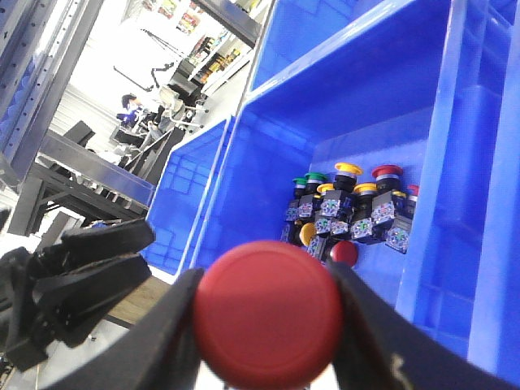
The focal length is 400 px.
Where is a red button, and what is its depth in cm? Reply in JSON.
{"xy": [268, 312], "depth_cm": 9.7}
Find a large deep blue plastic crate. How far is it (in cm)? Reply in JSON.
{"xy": [401, 88], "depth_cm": 49.7}
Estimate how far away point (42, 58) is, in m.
0.88
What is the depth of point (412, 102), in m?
0.52
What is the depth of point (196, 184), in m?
1.08
